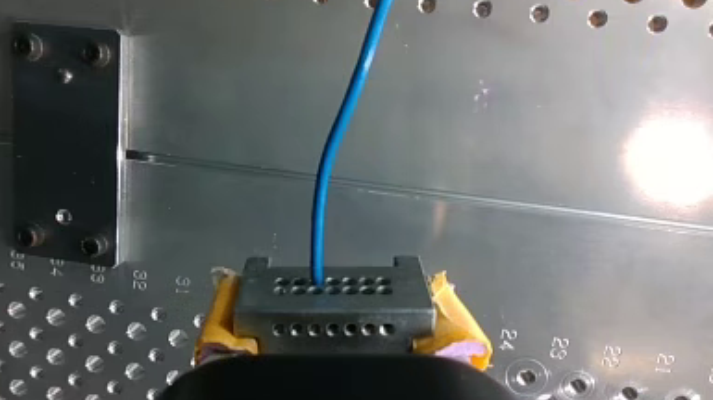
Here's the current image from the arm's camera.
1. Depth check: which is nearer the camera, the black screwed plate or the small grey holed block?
small grey holed block
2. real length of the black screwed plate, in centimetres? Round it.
10
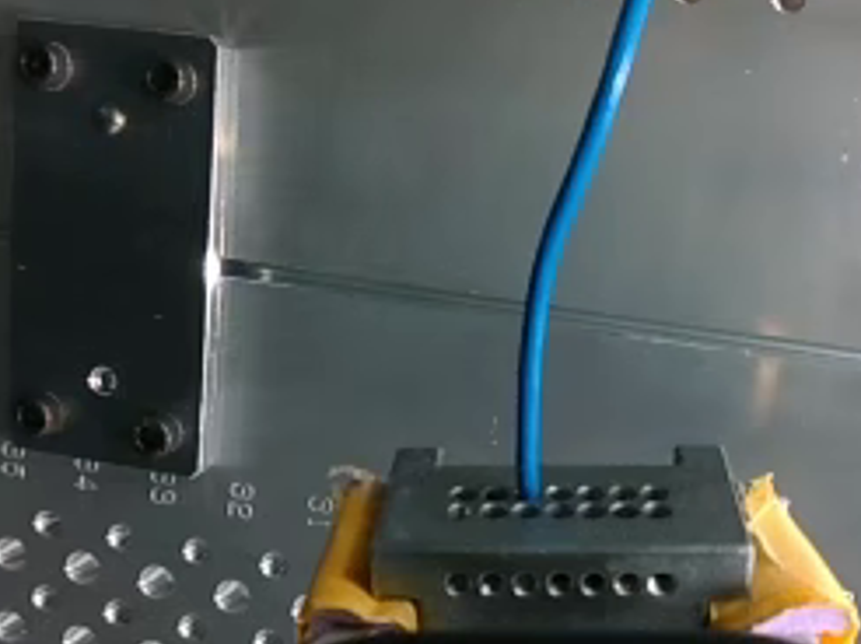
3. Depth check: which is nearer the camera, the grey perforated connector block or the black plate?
grey perforated connector block
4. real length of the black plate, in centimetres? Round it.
10
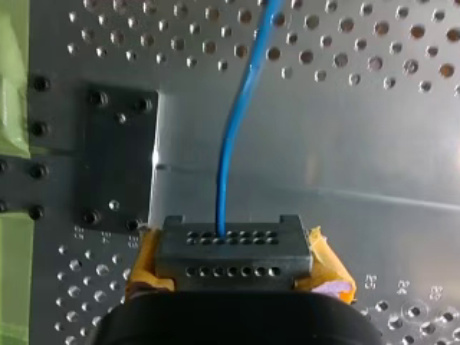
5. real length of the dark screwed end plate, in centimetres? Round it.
10
